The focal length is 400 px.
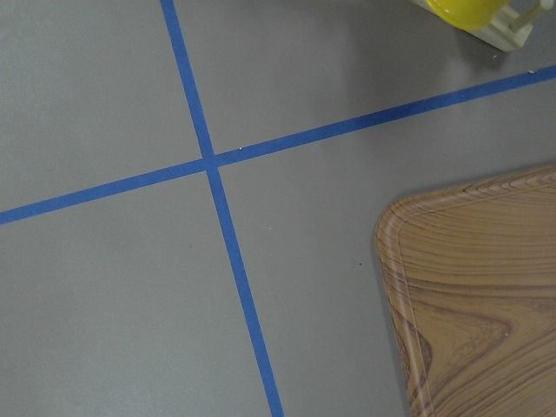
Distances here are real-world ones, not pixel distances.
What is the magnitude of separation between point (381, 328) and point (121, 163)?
25.0 centimetres

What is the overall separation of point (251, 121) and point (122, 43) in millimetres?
120

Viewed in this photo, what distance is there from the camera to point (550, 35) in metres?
0.31

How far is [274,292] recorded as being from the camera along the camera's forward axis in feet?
1.08

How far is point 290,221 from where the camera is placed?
0.33 m

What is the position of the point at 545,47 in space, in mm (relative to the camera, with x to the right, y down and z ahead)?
(210, -128, 315)

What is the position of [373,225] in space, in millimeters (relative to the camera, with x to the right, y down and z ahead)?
(76, 12, 324)

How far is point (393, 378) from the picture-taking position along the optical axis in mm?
330

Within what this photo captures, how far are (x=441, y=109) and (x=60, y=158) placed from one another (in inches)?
12.13

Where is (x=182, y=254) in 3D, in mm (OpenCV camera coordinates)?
(-77, 36, 328)

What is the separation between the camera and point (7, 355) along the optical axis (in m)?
0.34

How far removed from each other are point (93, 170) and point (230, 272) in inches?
5.44

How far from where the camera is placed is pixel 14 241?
1.084ft

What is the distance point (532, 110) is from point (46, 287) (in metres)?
0.42

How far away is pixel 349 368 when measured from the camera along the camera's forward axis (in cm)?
33.0

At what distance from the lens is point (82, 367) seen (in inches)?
13.18

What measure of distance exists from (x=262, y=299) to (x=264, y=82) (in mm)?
175

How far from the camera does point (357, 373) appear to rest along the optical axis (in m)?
0.33
